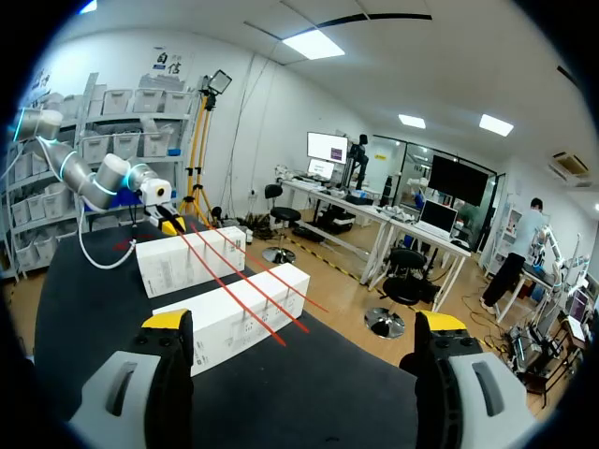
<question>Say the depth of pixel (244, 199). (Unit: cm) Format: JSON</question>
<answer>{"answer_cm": 297.0}</answer>
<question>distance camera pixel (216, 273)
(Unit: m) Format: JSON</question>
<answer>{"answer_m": 0.457}</answer>
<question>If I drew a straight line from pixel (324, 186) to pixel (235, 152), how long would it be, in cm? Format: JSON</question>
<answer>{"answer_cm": 134.9}</answer>
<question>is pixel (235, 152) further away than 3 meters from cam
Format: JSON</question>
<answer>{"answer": false}</answer>
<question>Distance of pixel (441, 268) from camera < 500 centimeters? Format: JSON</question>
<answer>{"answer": true}</answer>
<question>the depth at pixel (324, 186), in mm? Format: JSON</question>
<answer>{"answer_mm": 2429}</answer>
